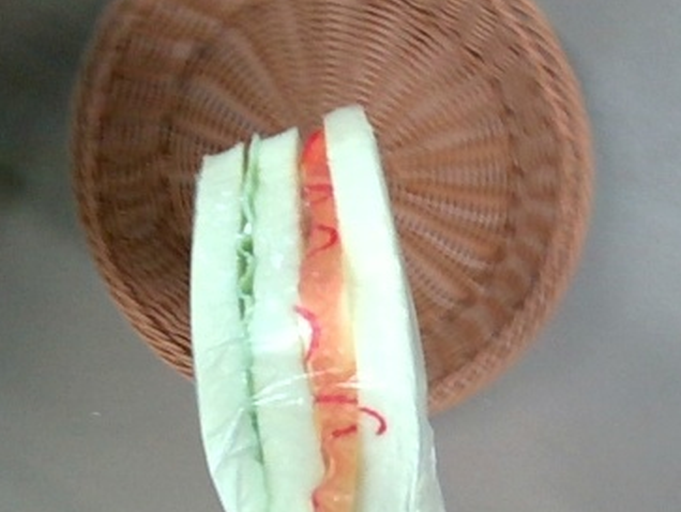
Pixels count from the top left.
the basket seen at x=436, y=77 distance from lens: 44 cm.
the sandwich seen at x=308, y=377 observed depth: 14 cm.
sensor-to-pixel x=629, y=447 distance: 47 cm.
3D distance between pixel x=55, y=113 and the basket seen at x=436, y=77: 24 cm.
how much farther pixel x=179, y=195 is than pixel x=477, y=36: 6 cm.
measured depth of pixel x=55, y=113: 49 cm.
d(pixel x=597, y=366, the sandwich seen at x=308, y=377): 37 cm.
